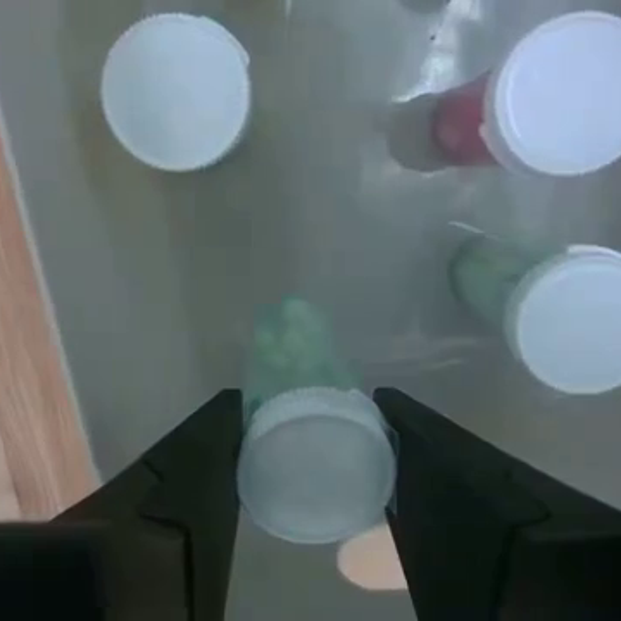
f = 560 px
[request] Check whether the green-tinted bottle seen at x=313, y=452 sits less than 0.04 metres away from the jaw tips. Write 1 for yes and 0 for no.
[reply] 1
